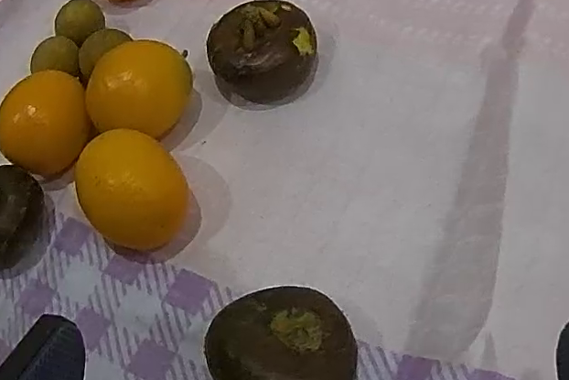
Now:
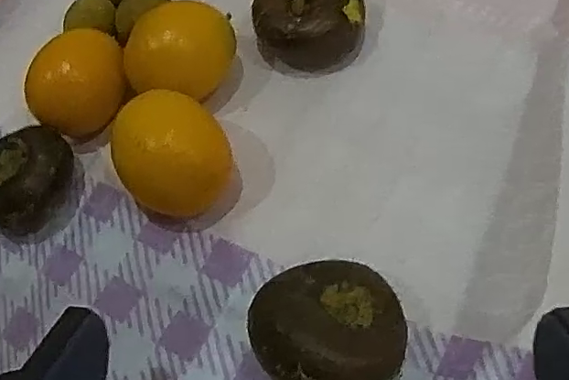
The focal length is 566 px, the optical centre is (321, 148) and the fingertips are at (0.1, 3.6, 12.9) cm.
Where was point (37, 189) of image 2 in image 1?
[9, 228]
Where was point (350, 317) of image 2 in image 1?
[299, 341]
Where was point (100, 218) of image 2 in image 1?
[70, 252]
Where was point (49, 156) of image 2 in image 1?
[19, 195]
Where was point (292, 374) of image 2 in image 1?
out of view
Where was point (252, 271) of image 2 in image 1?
[212, 299]
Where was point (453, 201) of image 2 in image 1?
[402, 224]
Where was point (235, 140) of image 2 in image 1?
[192, 175]
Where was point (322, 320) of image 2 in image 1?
[270, 345]
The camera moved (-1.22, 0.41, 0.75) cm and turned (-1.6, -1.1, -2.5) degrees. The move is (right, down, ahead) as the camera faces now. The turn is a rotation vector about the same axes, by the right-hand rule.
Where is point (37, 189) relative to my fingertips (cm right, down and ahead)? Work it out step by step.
Same point in image 1: (9, 228)
Lens distortion: too large to triangulate
Depth ≈ 16.0 cm
Right of the camera ≈ -8.8 cm
Down from the camera ≈ 1.3 cm
Offset = (right, down, depth) - fingertips = (-8.8, 1.3, 16.0) - (0.1, 3.6, 12.9) = (-8.9, -2.3, 3.1) cm
Between the fingers? no
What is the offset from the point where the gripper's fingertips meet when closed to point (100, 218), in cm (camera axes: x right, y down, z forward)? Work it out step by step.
Same point in image 1: (70, 252)
Lens distortion: too large to triangulate
Depth ≈ 17.4 cm
Right of the camera ≈ -7.2 cm
Down from the camera ≈ 2.3 cm
Offset = (right, down, depth) - fingertips = (-7.2, 2.3, 17.4) - (0.1, 3.6, 12.9) = (-7.3, -1.3, 4.5) cm
Between the fingers? no
